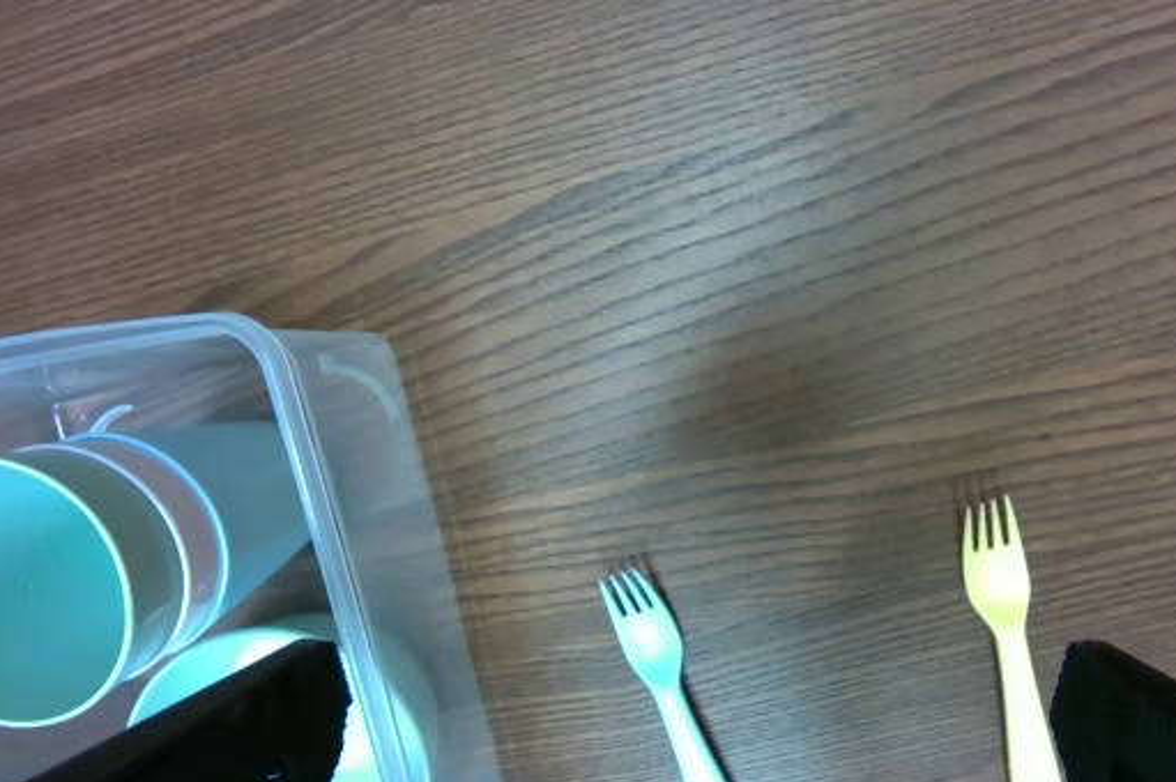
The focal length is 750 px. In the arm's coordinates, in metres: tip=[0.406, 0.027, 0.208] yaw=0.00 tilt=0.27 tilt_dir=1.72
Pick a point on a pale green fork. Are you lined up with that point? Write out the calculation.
Pale green fork: pixel (995, 562)
Spot straight below the gripper: (713, 414)
Offset right in the picture ≈ 0.115 m
Offset up in the picture ≈ -0.057 m
Picture right, in the arm's axes = (cos(yaw), sin(yaw)) = (cos(0.00), sin(0.00)) = (1.000, 0.000)
Picture up, in the arm's axes = (-sin(yaw), cos(yaw)) = (0.000, 1.000)
Move = offset right × picture right + offset up × picture up = 0.115 × (1.000, 0.000) + (-0.057) × (0.000, 1.000) = (0.115, -0.057) m
Target = tip + move = (0.406, 0.027) + (0.115, -0.057) = (0.521, -0.030) m
Distance to move = √(0.115² + (-0.057)²) = 0.128 m
Lined up (within 0.02 m)? 0.128 ≥ 0.02, so no
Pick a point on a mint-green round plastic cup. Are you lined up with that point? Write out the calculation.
Mint-green round plastic cup: pixel (42, 573)
Spot straight below the gripper: (713, 414)
Offset right in the picture ≈ -0.188 m
Offset up in the picture ≈ -0.030 m
Picture right, in the arm's axes = (cos(yaw), sin(yaw)) = (cos(0.00), sin(0.00)) = (1.000, 0.000)
Picture up, in the arm's axes = (-sin(yaw), cos(yaw)) = (0.000, 1.000)
Move = offset right × picture right + offset up × picture up = -0.188 × (1.000, 0.000) + (-0.030) × (0.000, 1.000) = (-0.188, -0.030) m
Target = tip + move = (0.406, 0.027) + (-0.188, -0.030) = (0.218, -0.003) m
Distance to move = √((-0.188)² + (-0.030)²) = 0.190 m
Lined up (within 0.02 m)? 0.190 ≥ 0.02, so no
